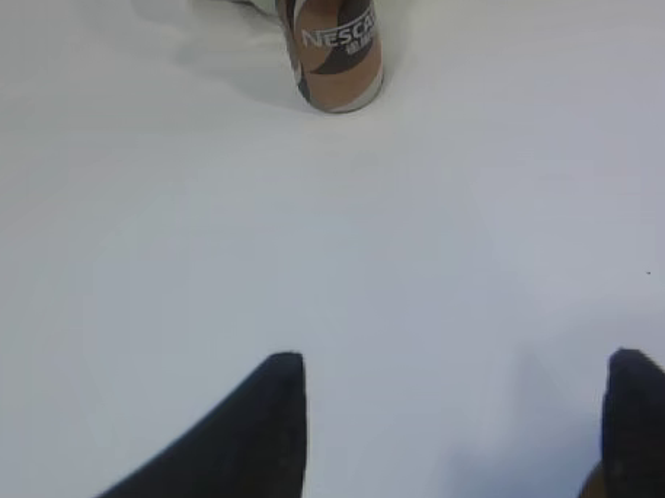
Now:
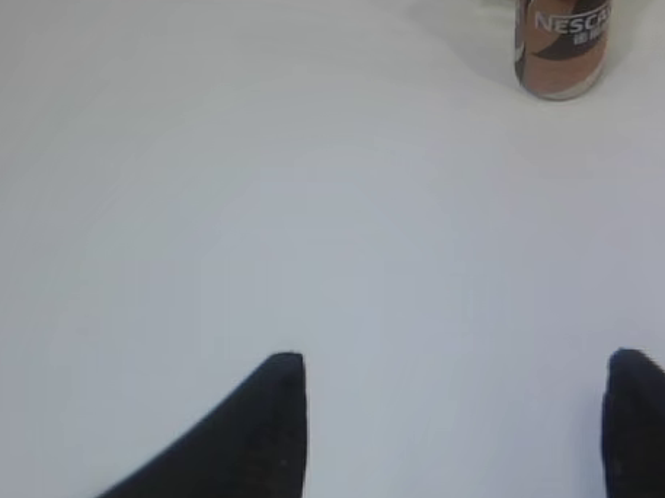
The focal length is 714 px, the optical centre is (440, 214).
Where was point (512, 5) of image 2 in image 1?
[279, 28]
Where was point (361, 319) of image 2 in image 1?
[199, 382]
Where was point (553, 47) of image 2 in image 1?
[329, 61]
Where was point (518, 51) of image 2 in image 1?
[297, 72]
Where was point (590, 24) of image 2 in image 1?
[358, 32]
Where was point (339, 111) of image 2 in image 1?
[125, 173]
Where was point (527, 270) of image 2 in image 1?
[358, 283]
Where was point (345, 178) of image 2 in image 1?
[148, 241]
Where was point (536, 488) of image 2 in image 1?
[414, 492]
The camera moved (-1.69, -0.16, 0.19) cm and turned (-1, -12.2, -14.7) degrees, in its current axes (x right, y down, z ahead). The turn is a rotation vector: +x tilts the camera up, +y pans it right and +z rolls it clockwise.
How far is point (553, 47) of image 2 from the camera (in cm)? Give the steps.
In image 1: (329, 61)
Lens distortion: small
Without the rotation = (329, 61) rotated by (1, 12.2, 14.7) degrees = (524, 45)
Disparity in x = 524 - 553 = -29 px
Pixels from centre = 524 - 440 = 84 px
Depth = (focal length · move right - pixels from centre · move ahead) / disparity = (714 · (-1.69) - 84 · 0.19) / (-29) = (-1206.66 - 15.96) / (-29) = -1222.62 / (-29) = 42.2 cm
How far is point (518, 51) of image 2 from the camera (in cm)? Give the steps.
In image 1: (297, 72)
Lens distortion: small
Without the rotation = (297, 72) rotated by (1, 12.2, 14.7) degrees = (491, 49)
Disparity in x = 491 - 518 = -27 px
Pixels from centre = 491 - 440 = 51 px
Depth = (focal length · move right - pixels from centre · move ahead) / disparity = (714 · (-1.69) - 51 · 0.19) / (-27) = (-1206.66 - 9.69) / (-27) = -1216.35 / (-27) = 45.0 cm
